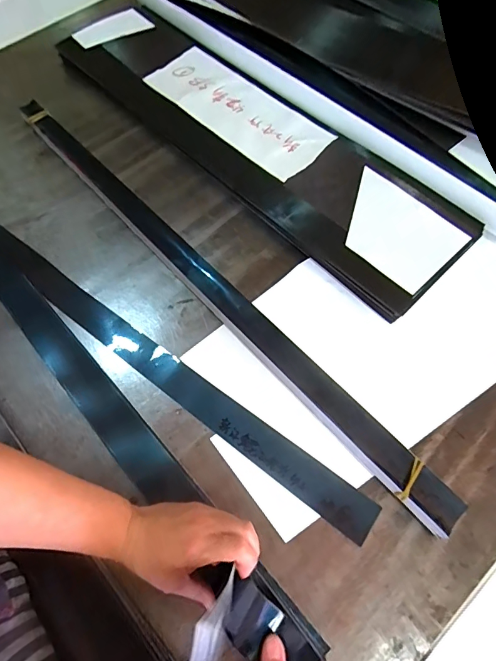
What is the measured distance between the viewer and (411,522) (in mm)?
450

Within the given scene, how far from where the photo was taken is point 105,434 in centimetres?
48.8

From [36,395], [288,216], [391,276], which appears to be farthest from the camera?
[288,216]

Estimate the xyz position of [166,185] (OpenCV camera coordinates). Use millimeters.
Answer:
(-138, -244, 672)

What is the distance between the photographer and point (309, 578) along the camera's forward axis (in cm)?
42.4

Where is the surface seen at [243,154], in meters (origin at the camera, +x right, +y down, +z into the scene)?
(-0.007, -0.296, 0.675)

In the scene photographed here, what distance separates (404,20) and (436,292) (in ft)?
3.676

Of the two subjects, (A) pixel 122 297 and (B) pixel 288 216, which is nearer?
(A) pixel 122 297

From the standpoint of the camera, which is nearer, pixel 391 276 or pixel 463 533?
pixel 463 533

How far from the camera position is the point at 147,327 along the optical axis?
1.801ft

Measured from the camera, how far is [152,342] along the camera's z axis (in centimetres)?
54.1

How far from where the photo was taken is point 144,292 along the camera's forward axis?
1.872 ft

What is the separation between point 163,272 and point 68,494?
0.328 m

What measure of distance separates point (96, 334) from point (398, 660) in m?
0.500

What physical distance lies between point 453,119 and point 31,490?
2.826ft

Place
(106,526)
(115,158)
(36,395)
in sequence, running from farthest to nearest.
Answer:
(115,158), (36,395), (106,526)

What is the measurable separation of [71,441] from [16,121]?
0.583 m

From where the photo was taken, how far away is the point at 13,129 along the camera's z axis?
0.692m

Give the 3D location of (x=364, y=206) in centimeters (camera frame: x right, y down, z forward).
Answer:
(17.7, -18.8, 61.0)

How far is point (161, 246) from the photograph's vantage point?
599 mm

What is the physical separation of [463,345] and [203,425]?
1.192 ft

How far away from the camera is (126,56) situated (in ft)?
2.538

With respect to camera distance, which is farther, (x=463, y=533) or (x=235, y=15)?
(x=235, y=15)
